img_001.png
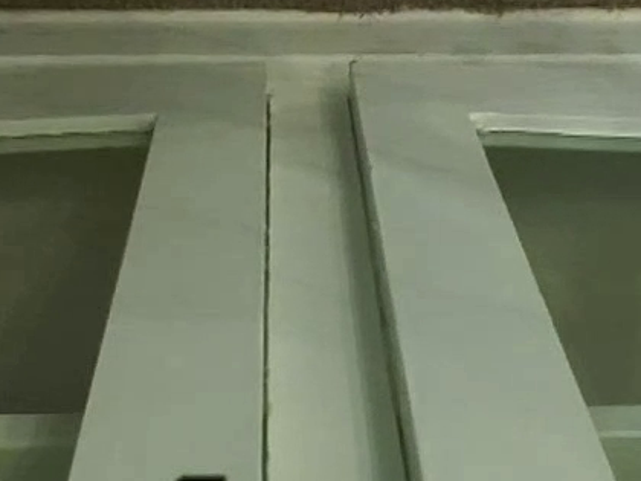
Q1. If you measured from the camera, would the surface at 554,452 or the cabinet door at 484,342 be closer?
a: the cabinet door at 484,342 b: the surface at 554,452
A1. b

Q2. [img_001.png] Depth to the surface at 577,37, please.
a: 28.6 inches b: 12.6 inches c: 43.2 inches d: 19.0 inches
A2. a

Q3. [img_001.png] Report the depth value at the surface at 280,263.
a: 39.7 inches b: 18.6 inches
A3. b

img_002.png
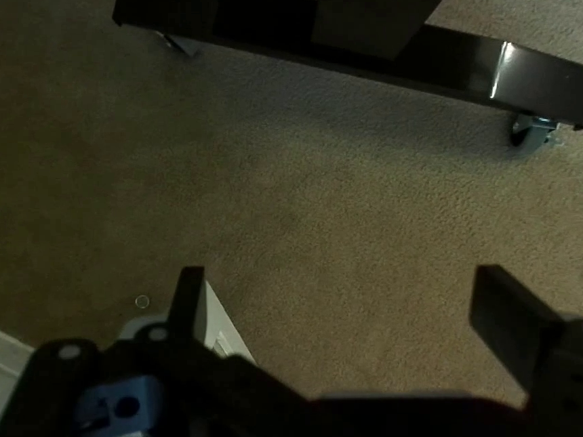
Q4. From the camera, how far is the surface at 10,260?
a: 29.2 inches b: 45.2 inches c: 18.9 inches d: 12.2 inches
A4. a

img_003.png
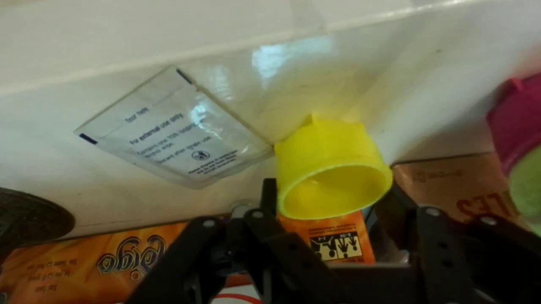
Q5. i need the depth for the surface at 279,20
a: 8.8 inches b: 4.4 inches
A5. b

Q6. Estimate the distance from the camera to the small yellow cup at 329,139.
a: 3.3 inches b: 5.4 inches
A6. b

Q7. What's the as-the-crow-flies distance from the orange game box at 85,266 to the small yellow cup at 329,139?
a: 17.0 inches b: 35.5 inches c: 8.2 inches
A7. c

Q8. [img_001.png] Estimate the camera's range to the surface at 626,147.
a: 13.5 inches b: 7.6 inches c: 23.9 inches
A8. c

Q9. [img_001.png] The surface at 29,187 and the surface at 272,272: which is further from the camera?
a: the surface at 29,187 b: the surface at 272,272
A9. a

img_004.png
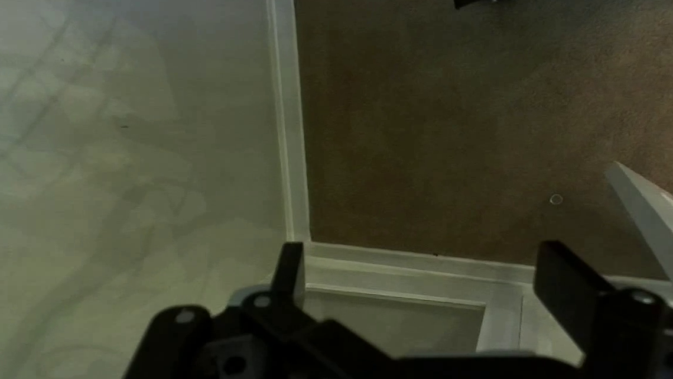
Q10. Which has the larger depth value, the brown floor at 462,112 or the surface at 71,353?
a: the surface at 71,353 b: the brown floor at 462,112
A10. b

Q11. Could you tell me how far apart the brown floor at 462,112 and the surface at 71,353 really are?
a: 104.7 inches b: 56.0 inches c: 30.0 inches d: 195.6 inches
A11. c

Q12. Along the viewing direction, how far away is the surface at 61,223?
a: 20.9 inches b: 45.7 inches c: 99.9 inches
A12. a

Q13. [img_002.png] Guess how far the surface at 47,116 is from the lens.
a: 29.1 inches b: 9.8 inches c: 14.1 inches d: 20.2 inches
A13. a

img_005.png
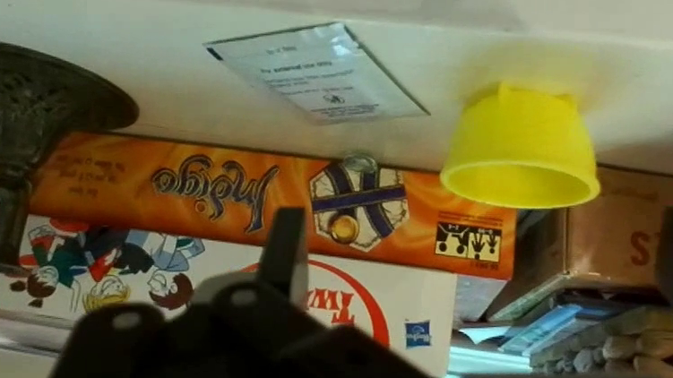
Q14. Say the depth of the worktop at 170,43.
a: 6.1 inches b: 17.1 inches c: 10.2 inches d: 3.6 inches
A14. c

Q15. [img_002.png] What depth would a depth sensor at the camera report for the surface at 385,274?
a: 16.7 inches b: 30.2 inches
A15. b

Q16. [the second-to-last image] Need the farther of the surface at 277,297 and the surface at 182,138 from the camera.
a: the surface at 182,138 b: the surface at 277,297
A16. a

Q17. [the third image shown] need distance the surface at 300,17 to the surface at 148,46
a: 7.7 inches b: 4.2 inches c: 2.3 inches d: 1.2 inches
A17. c

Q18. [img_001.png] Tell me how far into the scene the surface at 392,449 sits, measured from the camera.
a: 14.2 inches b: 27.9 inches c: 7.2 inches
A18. a

